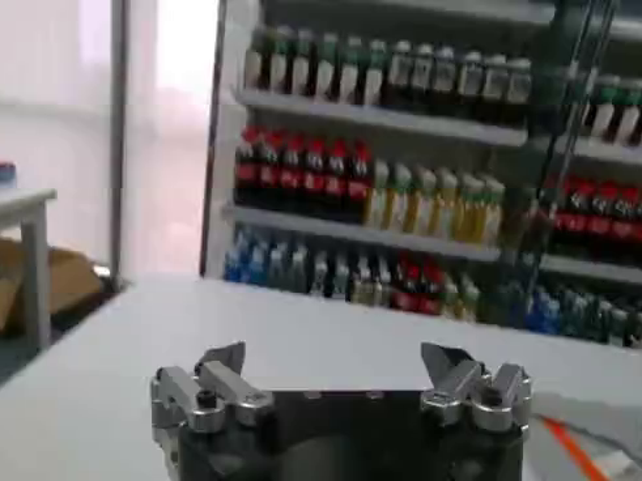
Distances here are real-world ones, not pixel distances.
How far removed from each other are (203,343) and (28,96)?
81.02 inches

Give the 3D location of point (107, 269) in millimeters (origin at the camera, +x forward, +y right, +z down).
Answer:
(2142, -1077, 149)

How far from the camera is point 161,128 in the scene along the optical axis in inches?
77.04

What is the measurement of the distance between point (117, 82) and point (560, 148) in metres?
1.771

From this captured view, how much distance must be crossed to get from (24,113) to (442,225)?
1943 millimetres

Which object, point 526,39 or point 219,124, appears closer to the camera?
point 219,124

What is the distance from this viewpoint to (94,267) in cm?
213.3

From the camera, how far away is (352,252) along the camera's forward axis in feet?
5.259

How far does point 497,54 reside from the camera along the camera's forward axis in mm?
1476

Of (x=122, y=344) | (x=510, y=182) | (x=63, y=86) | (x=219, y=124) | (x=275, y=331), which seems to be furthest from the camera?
(x=63, y=86)

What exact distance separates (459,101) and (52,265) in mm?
1716

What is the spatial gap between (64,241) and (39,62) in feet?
2.742

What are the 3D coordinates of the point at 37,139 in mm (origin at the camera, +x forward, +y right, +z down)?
(1996, -1342, -479)

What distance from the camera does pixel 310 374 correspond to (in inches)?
18.08

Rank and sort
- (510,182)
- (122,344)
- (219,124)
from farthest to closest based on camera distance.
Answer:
(510,182) > (219,124) > (122,344)

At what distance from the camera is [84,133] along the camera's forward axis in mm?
1979

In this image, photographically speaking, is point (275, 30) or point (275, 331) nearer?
point (275, 331)

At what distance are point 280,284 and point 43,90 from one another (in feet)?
4.918

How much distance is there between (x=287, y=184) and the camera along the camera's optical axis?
1.362 m

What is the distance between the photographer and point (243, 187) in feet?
4.546

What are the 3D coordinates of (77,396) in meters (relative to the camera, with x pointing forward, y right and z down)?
(0.370, -0.214, 0.138)

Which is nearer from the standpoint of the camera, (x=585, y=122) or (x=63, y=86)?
(x=585, y=122)

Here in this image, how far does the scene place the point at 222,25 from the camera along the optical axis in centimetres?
112.4
